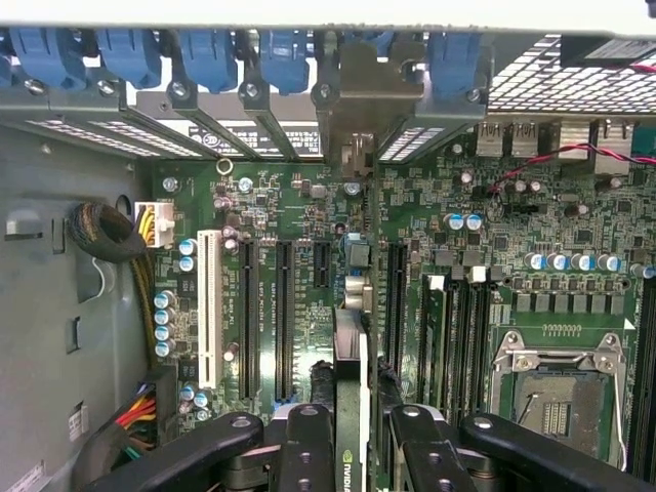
Need depth of the silver square processor socket at pixel (x=560, y=396) from the camera. [inches] Reply in plain English. The camera is 9.0 inches from the silver square processor socket at pixel (x=560, y=396).
The green motherboard at pixel (x=308, y=205) or the blue retaining clips at pixel (x=206, y=52): which one is farther away from the camera? Reply in plain English. The green motherboard is further away.
how far between the silver square processor socket at pixel (x=560, y=396) and the green motherboard at pixel (x=308, y=205)
[inches] Reply in plain English. I'd say 7.1 inches.
